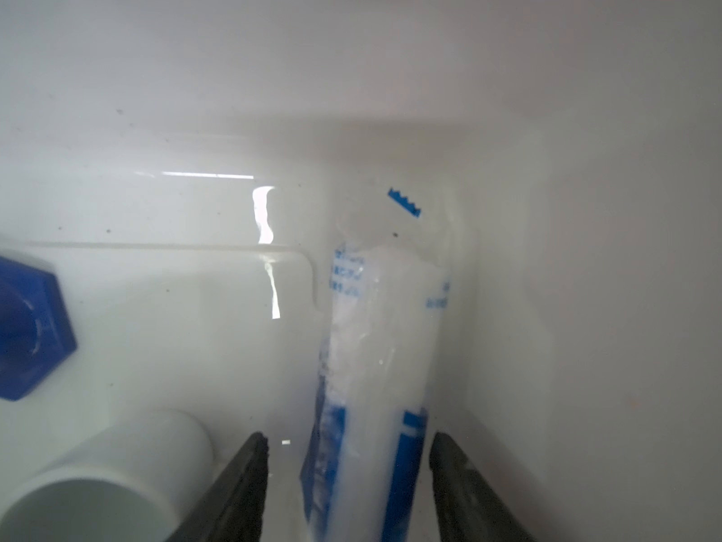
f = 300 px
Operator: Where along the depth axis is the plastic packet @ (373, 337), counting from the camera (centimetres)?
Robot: Approximately 7.4 cm.
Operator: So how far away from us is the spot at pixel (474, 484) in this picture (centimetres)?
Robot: Approximately 7.2 cm.
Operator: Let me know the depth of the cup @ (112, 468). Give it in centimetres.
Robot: Approximately 6.7 cm.
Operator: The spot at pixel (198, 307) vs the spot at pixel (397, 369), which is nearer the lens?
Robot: The spot at pixel (397, 369).
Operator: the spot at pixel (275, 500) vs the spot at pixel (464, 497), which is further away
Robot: The spot at pixel (275, 500).
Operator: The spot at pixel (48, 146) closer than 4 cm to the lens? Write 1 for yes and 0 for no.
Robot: 0
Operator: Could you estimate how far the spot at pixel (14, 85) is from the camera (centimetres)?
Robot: Approximately 8.0 cm.
